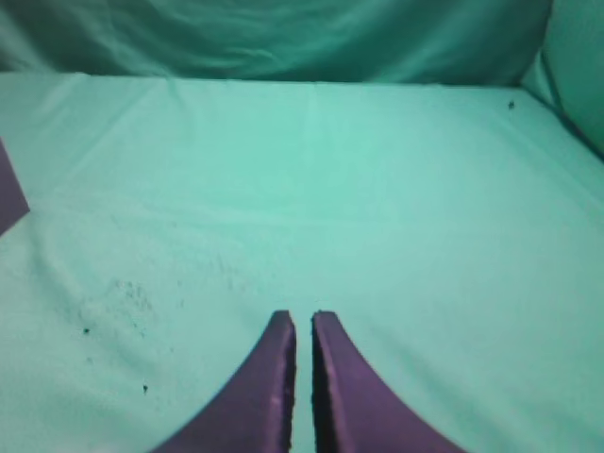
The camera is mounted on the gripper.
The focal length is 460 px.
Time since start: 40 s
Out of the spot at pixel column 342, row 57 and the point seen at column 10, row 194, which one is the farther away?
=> the spot at pixel column 342, row 57
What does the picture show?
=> A mostly empty green surface with a few small dark specks, two dark purplish gripper fingers at the bottom, and part of a dark object at the left edge.
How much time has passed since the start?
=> 40 seconds have passed since the start.
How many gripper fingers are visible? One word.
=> Two
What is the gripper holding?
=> Nothing.
